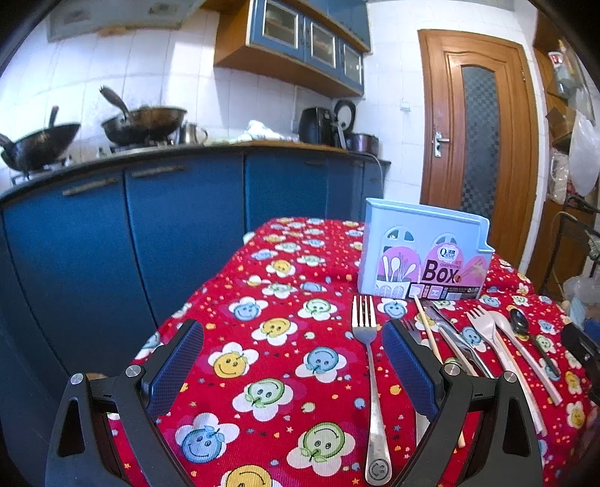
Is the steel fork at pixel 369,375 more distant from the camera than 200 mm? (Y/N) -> N
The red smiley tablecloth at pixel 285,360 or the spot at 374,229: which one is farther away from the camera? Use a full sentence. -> From the camera's viewpoint, the farther of the red smiley tablecloth at pixel 285,360 and the spot at 374,229 is the spot at 374,229.
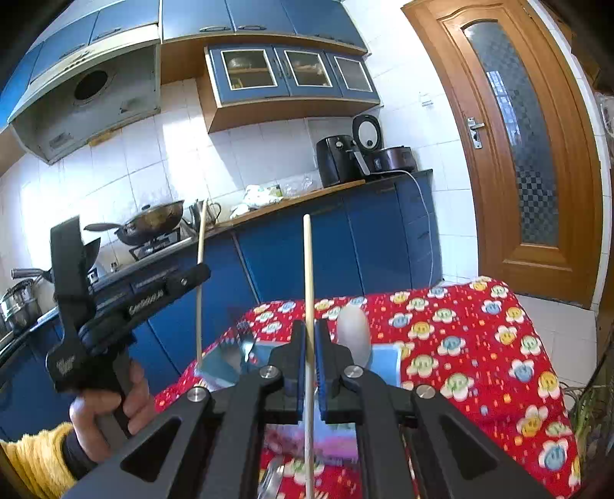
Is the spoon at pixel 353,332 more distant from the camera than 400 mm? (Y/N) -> N
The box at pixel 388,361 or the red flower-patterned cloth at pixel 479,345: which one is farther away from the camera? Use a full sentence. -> From the camera's viewpoint, the farther of the box at pixel 388,361 and the red flower-patterned cloth at pixel 479,345 is the red flower-patterned cloth.
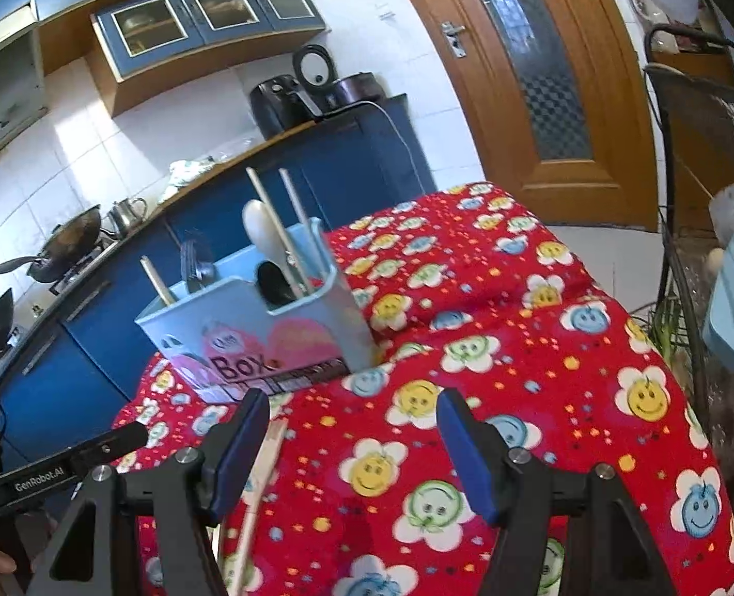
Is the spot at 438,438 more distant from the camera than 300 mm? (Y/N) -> N
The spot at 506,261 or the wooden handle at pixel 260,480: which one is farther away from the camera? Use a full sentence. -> From the camera's viewpoint, the farther of the spot at 506,261 and the wooden handle at pixel 260,480 is the spot at 506,261.
